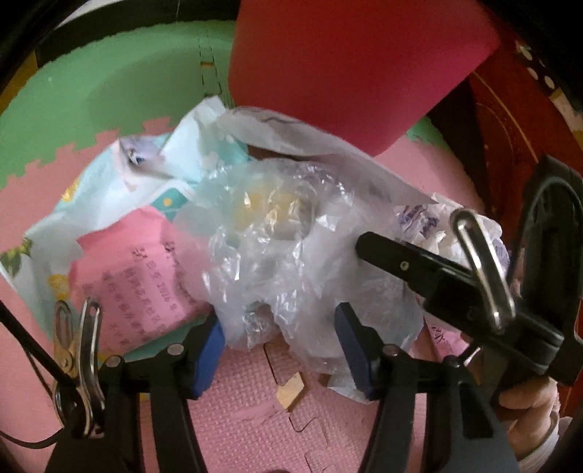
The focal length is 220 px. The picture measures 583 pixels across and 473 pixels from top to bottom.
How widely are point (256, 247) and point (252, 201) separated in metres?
0.027

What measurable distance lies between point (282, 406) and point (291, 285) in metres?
0.094

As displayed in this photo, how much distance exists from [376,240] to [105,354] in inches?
6.55

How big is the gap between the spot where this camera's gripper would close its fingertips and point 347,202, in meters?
0.078

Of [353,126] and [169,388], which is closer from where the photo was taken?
[169,388]

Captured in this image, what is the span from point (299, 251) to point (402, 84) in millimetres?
135

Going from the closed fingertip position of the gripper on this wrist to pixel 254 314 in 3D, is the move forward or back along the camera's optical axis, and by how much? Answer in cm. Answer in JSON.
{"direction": "back", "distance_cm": 2.1}

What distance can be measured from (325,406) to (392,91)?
23.4 cm

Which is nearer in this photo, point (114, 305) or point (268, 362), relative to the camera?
point (114, 305)

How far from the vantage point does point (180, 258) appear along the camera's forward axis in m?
0.095

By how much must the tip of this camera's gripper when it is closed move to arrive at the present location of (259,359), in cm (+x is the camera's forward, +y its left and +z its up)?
(0.7, 1.5, -4.1)

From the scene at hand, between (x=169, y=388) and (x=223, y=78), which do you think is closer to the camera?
(x=169, y=388)

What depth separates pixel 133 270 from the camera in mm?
81

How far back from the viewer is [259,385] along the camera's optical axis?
0.131 m

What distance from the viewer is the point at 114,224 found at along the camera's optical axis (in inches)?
3.56

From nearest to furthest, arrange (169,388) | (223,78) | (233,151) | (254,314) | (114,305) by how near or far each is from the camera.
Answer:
(169,388), (114,305), (254,314), (233,151), (223,78)

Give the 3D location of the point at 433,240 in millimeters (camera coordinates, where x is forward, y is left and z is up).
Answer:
(164, -134, 7)

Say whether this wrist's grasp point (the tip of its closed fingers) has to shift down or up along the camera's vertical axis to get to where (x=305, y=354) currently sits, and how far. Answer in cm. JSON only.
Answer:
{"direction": "down", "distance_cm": 2.6}

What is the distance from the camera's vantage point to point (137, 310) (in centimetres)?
8.4

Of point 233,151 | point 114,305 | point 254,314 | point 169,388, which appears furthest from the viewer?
point 233,151

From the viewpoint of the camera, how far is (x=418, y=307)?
0.467 ft

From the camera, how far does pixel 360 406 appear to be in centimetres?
14.3

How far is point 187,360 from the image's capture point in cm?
7.0

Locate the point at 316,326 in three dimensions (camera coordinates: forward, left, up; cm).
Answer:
(11.9, -1.9, -4.4)

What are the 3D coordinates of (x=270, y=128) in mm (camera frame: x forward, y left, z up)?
(124, 7, 75)

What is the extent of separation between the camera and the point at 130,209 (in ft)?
0.396

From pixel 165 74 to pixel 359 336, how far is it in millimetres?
369
